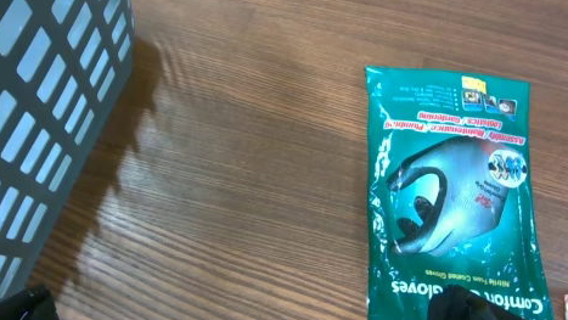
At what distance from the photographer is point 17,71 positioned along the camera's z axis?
0.567ft

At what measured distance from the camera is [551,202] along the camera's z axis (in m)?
0.339

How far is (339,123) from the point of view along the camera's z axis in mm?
345

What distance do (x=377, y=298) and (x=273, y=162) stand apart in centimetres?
13.0

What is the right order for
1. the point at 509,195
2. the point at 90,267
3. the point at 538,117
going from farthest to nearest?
the point at 538,117 → the point at 509,195 → the point at 90,267

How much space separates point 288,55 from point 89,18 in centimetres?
18.5

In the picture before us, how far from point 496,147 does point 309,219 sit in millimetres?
161

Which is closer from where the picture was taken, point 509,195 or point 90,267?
point 90,267

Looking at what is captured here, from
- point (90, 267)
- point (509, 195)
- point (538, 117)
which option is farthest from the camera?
point (538, 117)

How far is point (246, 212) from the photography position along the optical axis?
0.310 meters

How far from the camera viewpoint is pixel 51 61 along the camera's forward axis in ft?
0.646

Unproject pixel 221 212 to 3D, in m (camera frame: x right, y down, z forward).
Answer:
(-0.050, 0.041, 0.308)

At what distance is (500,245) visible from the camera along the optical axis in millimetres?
305

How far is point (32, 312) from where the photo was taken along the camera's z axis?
0.080 m

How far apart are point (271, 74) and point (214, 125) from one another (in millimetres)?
71

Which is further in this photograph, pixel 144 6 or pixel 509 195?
pixel 144 6

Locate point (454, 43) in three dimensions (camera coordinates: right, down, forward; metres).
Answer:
(0.158, -0.109, 0.386)

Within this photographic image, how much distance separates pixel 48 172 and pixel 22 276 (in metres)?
0.083

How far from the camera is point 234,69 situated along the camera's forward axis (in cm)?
35.3

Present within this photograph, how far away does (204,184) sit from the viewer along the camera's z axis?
315 millimetres

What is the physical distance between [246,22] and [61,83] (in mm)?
202

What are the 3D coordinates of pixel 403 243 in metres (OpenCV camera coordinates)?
(0.087, 0.062, 0.299)

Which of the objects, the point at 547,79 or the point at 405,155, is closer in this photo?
the point at 405,155
